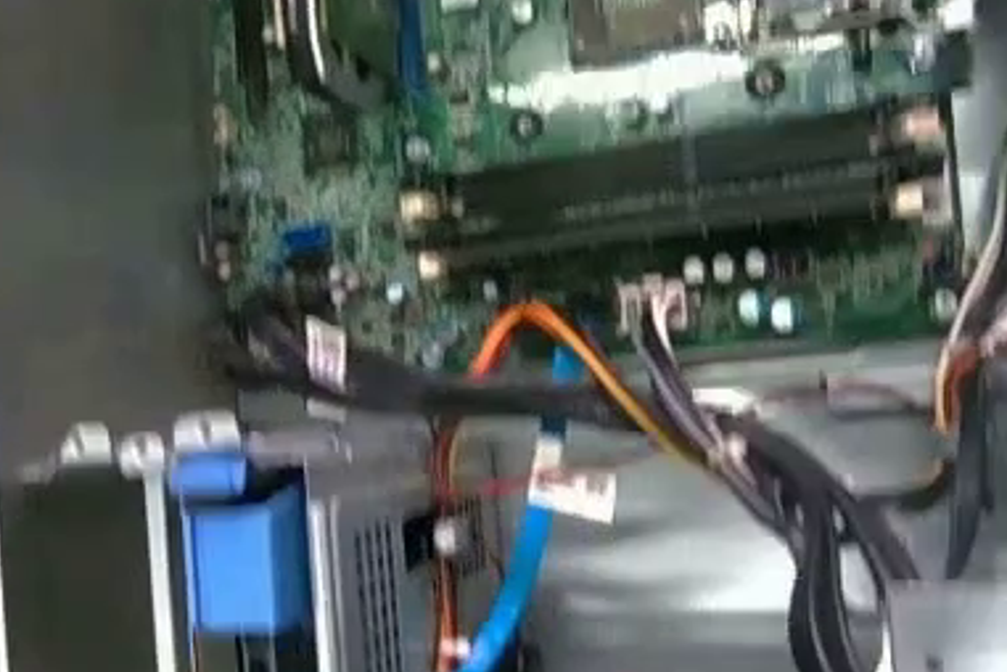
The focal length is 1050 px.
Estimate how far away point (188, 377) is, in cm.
36.7
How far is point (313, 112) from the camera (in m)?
0.383
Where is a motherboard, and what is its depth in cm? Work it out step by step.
Location: (582, 33)
Opposite edges: (215, 59), (963, 59)
Apparent span = 963 − 215 = 748 px
True span ≈ 25.2 cm
Depth = focal length × true span / apparent span = 1050 × 25.2 / 748 = 35.4 cm
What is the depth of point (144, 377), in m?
0.339
